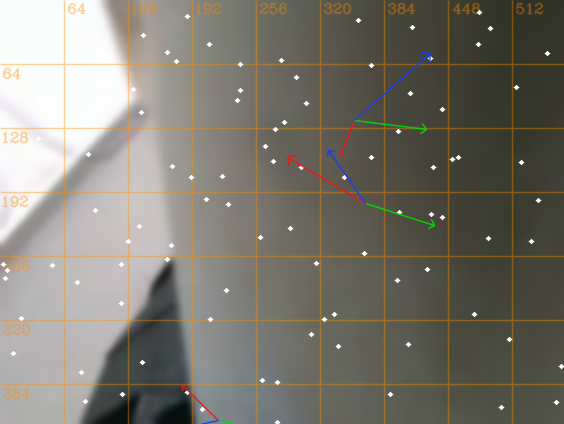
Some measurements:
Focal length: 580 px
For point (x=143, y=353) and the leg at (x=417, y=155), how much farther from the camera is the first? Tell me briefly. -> Point (x=143, y=353) sits 32 millimetres further back.
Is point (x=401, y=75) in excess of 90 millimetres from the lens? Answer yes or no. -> no
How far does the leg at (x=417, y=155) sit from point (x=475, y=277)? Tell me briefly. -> About 11 millimetres, straight-line.
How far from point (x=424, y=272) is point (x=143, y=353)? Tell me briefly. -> Roughly 40 millimetres.
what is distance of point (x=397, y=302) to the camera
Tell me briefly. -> 49 millimetres or so.
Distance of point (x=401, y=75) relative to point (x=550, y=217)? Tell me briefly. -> approx 16 millimetres
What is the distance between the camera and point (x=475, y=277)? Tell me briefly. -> Depth: 45 millimetres.
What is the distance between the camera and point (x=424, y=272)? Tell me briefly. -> The depth is 46 millimetres.
